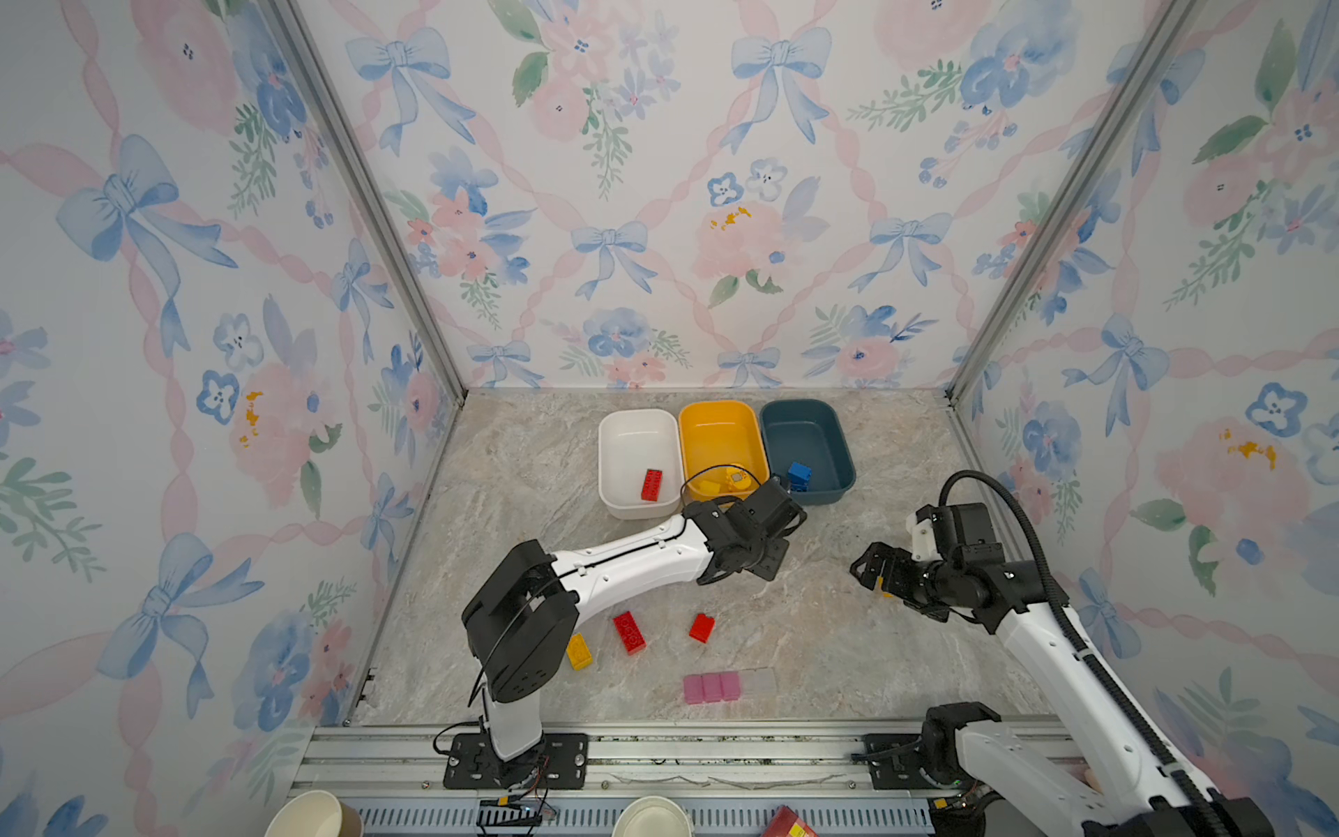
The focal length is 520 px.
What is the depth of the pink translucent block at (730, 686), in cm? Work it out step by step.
Opposite edges: (683, 689), (776, 682)
Real span: about 14.8 cm
Apparent span = sqrt((776 - 683)^2 + (689 - 682)^2) = 93 px
Distance = focal length * real span / apparent span = 520 * 14.8 / 93 = 82.8 cm
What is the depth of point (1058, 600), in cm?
53.0
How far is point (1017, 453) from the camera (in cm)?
105.9
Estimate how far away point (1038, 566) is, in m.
0.536
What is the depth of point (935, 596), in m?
0.664
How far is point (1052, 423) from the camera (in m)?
0.964
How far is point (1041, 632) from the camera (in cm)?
50.5
